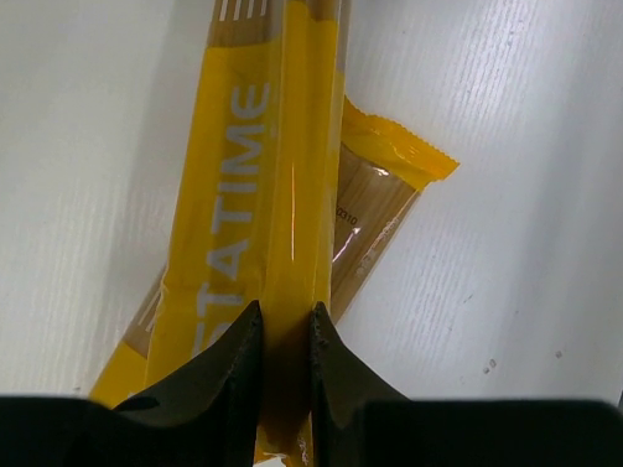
1. At which pixel can you see the table, and how far away, in mm?
column 47, row 140, 226mm
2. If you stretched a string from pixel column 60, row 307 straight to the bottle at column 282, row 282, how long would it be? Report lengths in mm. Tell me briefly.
The camera can't see the bottle from here.
3. Is pixel column 230, row 74 out past 300mm from the camera?
No.
4. Locate a yellow packet and estimate the distance from the camera (mm).
column 281, row 140, 143mm
